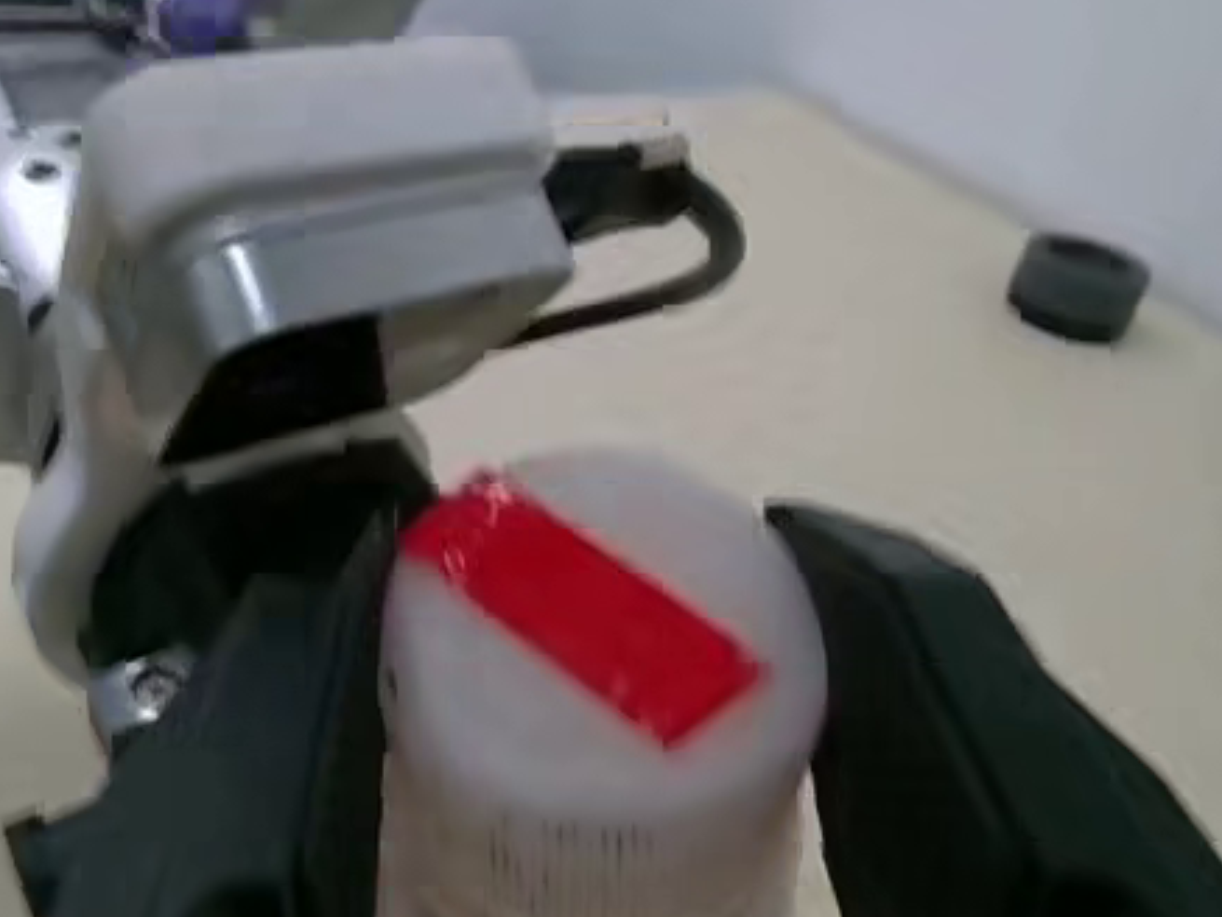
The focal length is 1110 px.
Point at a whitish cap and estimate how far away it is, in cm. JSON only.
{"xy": [602, 622], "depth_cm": 8.5}
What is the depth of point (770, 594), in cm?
8.8
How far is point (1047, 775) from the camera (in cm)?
6.3
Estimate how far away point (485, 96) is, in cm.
10.7
